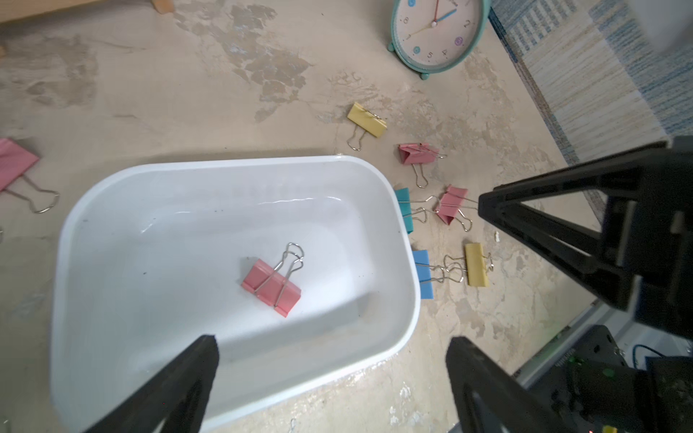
In this picture, how far from the camera is the surface at (424, 397) (inches)? Number only. Answer: 9.8
In this picture, how far from the camera is the surface at (273, 294) (inches)? Number only. Answer: 8.8
In this picture, how far from the camera is the surface at (354, 327) (inches)? Number only. Answer: 9.4
